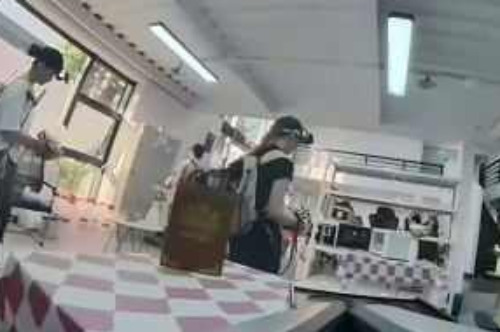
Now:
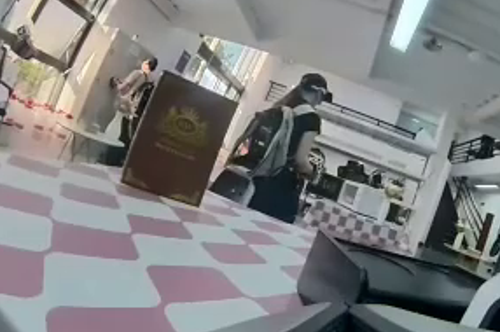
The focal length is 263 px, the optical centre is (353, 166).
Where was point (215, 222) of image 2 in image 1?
[231, 286]
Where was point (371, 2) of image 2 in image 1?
[361, 59]
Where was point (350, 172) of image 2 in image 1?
[382, 218]
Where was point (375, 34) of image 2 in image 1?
[373, 85]
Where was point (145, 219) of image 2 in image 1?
[177, 289]
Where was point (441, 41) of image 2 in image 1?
[434, 77]
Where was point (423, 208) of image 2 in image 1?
[461, 239]
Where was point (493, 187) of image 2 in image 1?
out of view
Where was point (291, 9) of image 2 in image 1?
[294, 79]
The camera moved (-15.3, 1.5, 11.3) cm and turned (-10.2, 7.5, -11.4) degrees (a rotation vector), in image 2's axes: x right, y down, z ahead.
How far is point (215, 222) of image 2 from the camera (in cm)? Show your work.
Match in image 1: (231, 286)
Lens distortion: too large to triangulate
Depth ≈ 43.4 cm
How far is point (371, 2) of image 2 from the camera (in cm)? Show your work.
Match in image 1: (361, 59)
Lens distortion: too large to triangulate
Depth ≈ 267.6 cm
